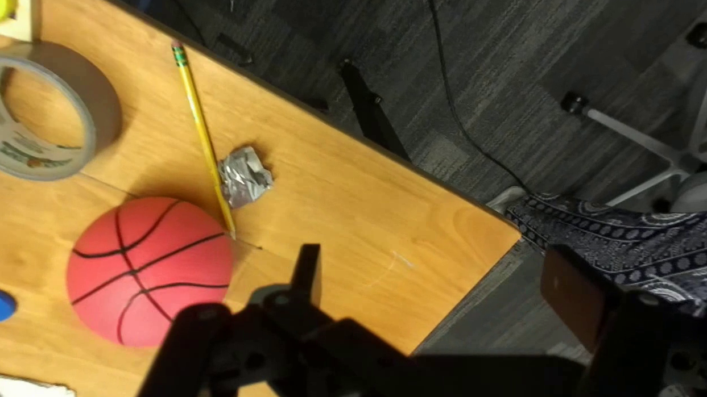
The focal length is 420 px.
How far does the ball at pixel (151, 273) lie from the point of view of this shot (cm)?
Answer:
30.8 cm
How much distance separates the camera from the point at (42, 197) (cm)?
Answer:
36.3 cm
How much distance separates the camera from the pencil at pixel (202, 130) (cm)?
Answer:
33.8 cm
